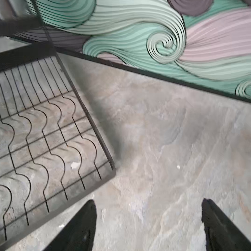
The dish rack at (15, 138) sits 37.1 cm from the camera.
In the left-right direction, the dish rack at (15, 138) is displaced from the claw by 31.4 cm to the left.
